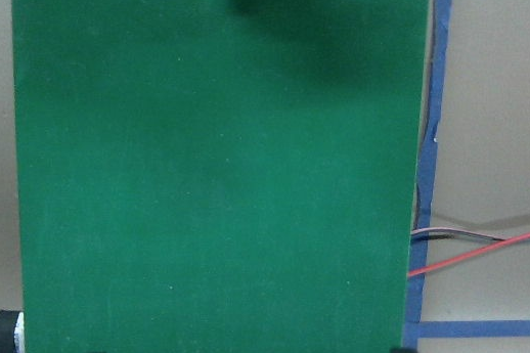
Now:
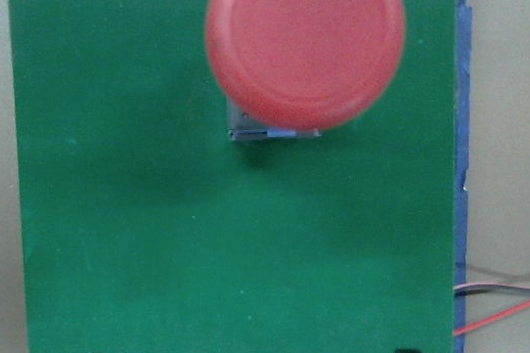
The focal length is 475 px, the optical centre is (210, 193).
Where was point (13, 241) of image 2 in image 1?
[6, 169]
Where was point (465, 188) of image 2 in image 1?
[435, 140]
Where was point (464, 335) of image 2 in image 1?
[423, 275]
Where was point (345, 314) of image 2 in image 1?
[311, 239]
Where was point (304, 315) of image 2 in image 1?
[274, 238]
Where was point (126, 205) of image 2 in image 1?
[115, 127]
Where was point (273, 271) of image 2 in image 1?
[248, 196]
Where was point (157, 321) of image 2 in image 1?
[139, 237]
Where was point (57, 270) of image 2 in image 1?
[49, 185]
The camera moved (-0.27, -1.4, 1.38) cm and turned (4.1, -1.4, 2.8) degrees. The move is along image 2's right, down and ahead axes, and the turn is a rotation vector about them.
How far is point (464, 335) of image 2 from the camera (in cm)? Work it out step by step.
Match in image 1: (423, 275)
Lens distortion: small
Corrected for the turn = (423, 275) rotated by (-4.1, 1.4, -2.8) degrees = (445, 301)
Shift in y = 301 - 335 = -34 px
Pixels from centre = 301 - 193 = 108 px
Depth = (focal length * move down - pixels from centre * move ahead) / shift = (475 * (-1.4) - 108 * 1.38) / (-34) = (-665 - 149.04) / (-34) = -814.04 / (-34) = 23.9 cm
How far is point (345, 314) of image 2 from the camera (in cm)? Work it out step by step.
Match in image 1: (311, 239)
Lens distortion: small
Corrected for the turn = (311, 239) rotated by (-4.1, 1.4, -2.8) degrees = (327, 269)
Shift in y = 269 - 314 = -45 px
Pixels from centre = 269 - 193 = 76 px
Depth = (focal length * move down - pixels from centre * move ahead) / shift = (475 * (-1.4) - 76 * 1.38) / (-45) = (-665 - 104.88) / (-45) = -769.88 / (-45) = 17.1 cm
